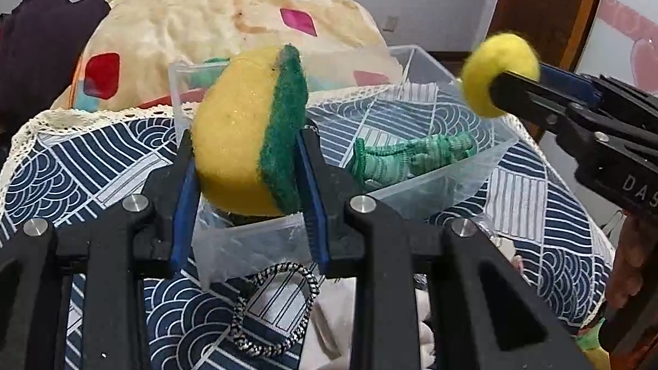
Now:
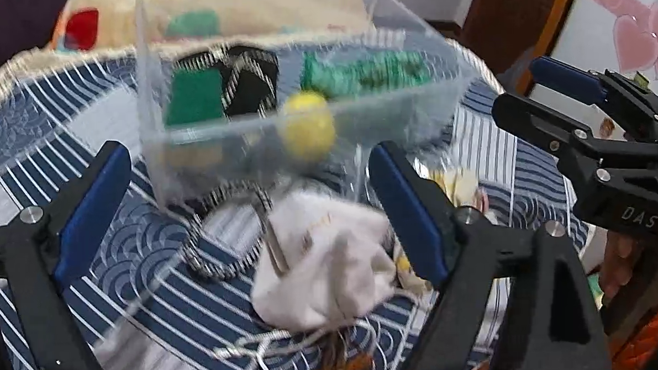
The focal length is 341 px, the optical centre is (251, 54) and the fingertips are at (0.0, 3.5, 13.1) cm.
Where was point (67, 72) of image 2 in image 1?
[92, 133]
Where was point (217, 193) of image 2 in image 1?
[263, 274]
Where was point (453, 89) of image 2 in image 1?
[494, 155]
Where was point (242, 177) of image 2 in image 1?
[288, 258]
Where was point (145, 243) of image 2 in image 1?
[187, 321]
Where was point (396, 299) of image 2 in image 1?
[434, 364]
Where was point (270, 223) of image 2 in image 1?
[318, 306]
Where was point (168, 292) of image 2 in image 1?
[213, 368]
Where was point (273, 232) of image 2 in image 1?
[322, 314]
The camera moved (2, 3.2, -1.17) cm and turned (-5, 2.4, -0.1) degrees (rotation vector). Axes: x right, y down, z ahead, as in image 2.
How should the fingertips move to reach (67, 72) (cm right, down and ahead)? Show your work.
Match in image 1: (92, 133)
Lens distortion: too large to triangulate
Estimated depth: about 29.8 cm
Right of the camera: about -17.9 cm
Down from the camera: about 1.7 cm
Offset = (right, down, depth) - fingertips = (-17.9, 1.7, 29.8) - (0.0, 3.5, 13.1) = (-17.9, -1.8, 16.7) cm
Between the fingers? no
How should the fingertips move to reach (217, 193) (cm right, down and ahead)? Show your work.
Match in image 1: (263, 274)
Lens distortion: too large to triangulate
Estimated depth: about 21.1 cm
Right of the camera: about -2.2 cm
Down from the camera: about 9.2 cm
Offset = (right, down, depth) - fingertips = (-2.2, 9.2, 21.1) - (0.0, 3.5, 13.1) = (-2.2, 5.7, 8.0) cm
Between the fingers? no
